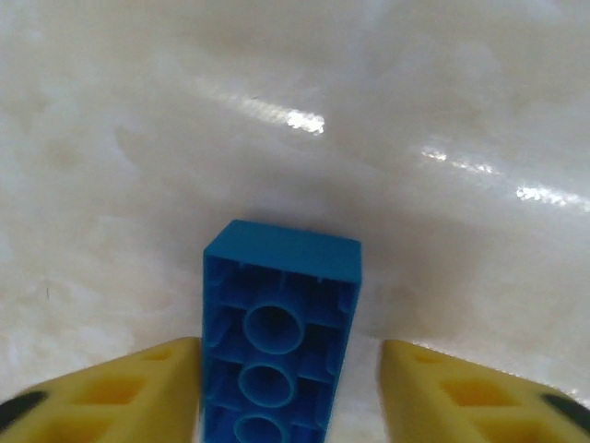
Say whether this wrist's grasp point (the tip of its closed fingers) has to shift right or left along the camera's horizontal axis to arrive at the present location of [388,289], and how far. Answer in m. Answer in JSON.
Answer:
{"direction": "right", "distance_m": 0.025}

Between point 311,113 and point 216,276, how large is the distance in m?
0.042

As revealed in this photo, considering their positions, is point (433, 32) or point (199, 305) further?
point (199, 305)

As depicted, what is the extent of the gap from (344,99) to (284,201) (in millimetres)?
28

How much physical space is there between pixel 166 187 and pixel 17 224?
0.173 ft

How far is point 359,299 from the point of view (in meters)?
0.097

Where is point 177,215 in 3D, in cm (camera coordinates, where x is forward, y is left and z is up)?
(9.8, 3.0, 0.2)

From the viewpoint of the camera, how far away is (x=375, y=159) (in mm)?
83

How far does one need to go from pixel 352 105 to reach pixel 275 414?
7.5 centimetres

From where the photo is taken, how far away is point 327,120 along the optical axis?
0.269 ft

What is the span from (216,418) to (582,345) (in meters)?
0.095

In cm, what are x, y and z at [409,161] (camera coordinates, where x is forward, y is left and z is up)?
(8.2, -2.7, 1.4)

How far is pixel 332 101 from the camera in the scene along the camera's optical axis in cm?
8.0

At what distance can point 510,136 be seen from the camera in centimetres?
7.6

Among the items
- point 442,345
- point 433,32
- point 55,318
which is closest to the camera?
point 433,32

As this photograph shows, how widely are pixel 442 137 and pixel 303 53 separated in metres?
0.035

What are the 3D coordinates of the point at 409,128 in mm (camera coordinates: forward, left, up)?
(80, -27, 21)

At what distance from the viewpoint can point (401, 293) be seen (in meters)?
0.094

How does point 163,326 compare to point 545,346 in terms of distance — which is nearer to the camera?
point 545,346

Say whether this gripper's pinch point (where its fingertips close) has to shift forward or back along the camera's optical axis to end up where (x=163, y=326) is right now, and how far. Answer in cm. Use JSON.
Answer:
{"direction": "forward", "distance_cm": 1.8}

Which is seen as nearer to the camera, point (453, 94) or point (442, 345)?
point (453, 94)

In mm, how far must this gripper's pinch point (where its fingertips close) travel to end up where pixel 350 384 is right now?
26

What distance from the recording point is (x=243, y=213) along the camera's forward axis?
9.4 centimetres

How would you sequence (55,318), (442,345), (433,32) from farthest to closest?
1. (55,318)
2. (442,345)
3. (433,32)

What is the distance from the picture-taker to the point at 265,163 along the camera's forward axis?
0.290ft

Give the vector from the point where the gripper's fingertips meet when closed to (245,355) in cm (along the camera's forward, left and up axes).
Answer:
(-0.9, 1.1, 0.4)

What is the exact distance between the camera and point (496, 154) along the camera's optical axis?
0.078 m
